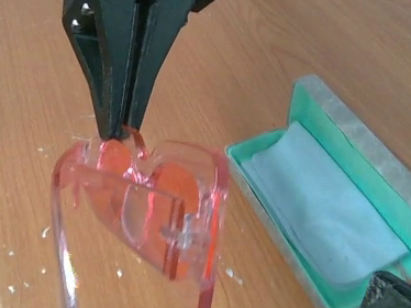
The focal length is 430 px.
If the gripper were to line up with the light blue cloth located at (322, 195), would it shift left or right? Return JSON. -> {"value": "right"}
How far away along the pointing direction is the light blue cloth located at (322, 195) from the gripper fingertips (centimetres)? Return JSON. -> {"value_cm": 22.2}
